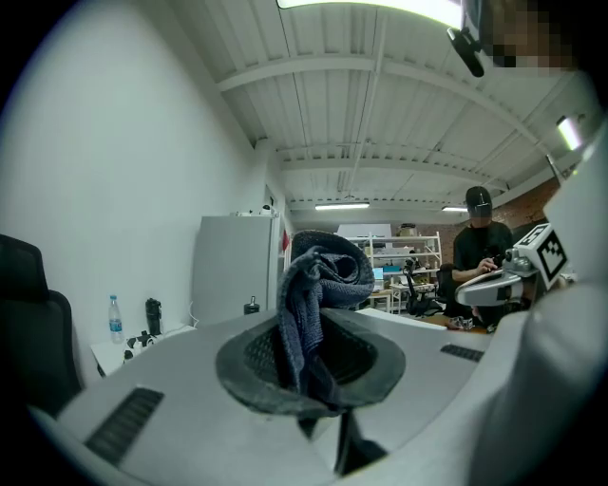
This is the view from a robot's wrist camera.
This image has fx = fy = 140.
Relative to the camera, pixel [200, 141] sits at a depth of 0.85 meters.
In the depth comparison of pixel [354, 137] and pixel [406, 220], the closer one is pixel [354, 137].
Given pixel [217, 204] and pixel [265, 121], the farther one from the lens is pixel [265, 121].
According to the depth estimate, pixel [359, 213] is 3.70 meters from the camera.
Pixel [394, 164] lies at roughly 2.00 meters from the camera.
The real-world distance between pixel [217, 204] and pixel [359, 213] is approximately 3.44 meters.
